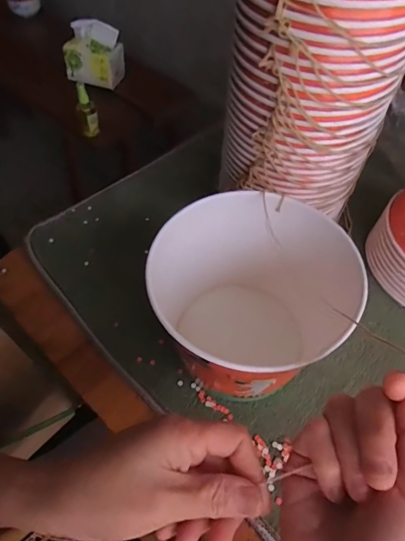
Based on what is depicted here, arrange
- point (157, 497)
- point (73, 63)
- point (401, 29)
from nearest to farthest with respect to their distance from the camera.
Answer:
1. point (157, 497)
2. point (401, 29)
3. point (73, 63)

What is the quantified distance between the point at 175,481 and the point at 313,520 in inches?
2.97

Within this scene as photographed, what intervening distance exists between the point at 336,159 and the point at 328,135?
0.03 m

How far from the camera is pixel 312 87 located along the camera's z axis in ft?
1.03

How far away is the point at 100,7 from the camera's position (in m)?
1.40

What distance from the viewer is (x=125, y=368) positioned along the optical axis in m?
0.38

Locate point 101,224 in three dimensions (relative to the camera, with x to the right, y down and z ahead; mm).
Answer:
(-132, -59, 483)

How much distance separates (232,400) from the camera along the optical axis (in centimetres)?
36.3

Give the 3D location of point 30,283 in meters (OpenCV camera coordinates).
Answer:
(-0.205, 0.015, 0.438)

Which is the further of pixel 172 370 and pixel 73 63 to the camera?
pixel 73 63

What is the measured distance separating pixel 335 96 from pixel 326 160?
0.07 metres

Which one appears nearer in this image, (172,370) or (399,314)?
(172,370)

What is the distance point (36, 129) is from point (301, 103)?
1478 mm

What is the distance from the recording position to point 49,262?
1.490 ft

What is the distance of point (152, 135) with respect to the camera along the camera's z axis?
1048 mm

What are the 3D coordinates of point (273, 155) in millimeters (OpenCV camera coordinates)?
(71, -115, 379)

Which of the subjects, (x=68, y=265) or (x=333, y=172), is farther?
(x=68, y=265)

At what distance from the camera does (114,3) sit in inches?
50.69

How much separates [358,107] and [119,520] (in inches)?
14.17

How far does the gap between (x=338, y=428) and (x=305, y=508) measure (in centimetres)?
4.7

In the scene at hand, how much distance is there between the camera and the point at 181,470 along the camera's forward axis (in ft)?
0.68

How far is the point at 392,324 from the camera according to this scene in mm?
421

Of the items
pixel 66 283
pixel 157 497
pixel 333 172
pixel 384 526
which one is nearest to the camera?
pixel 384 526
